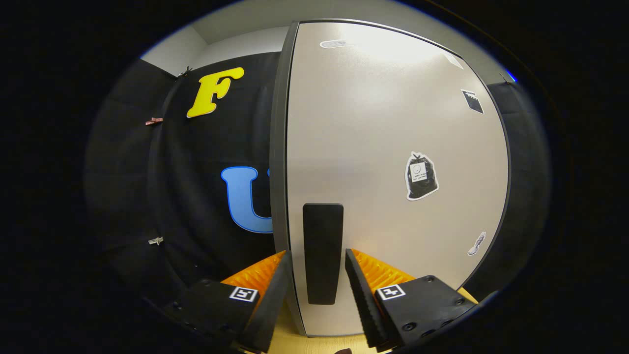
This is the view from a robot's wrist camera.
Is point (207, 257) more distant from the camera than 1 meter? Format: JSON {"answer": false}
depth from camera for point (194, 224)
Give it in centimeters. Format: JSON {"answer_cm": 55.2}
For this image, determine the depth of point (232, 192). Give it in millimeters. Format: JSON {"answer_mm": 579}
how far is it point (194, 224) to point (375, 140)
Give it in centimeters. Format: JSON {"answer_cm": 78.6}
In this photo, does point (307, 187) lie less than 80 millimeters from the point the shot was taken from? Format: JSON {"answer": false}
